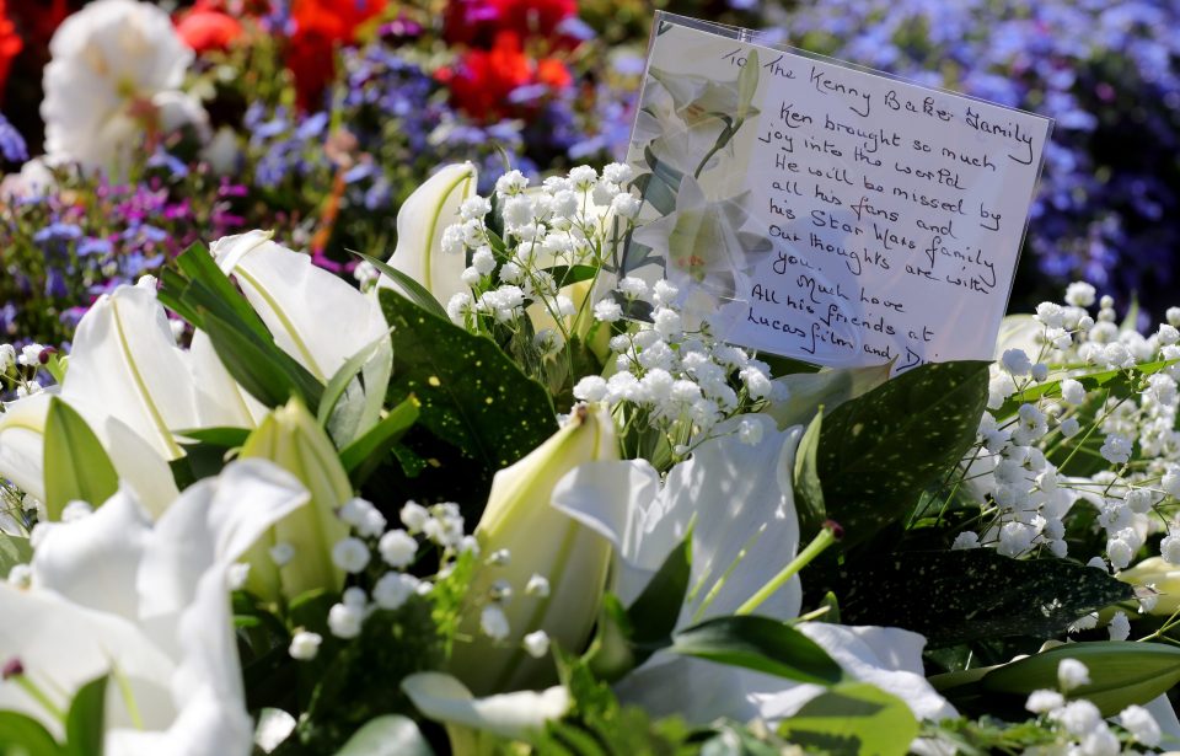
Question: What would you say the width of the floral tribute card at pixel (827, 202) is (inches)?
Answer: The breadth of the floral tribute card at pixel (827, 202) is about 5.3 inches.

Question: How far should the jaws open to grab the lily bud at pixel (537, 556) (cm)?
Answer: The width of the lily bud at pixel (537, 556) is 3.5 centimetres.

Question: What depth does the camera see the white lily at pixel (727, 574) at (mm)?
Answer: The camera sees the white lily at pixel (727, 574) at a depth of 518 millimetres.

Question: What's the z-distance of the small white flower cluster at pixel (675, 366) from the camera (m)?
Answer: The camera sees the small white flower cluster at pixel (675, 366) at a depth of 0.570 metres.

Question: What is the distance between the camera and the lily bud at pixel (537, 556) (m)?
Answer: Looking through the camera, the lily bud at pixel (537, 556) is about 0.504 metres away.

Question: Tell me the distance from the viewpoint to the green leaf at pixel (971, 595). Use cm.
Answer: From the viewpoint of this photo, the green leaf at pixel (971, 595) is 57.4 centimetres away.

